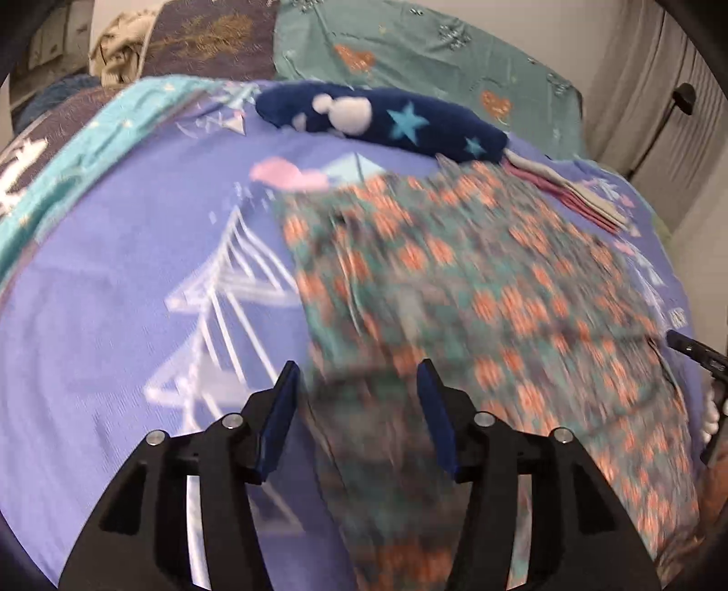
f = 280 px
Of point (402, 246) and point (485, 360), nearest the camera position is point (485, 360).
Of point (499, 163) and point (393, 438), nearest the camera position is point (393, 438).
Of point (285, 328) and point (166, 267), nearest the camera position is point (285, 328).
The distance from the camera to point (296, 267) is 150 mm.
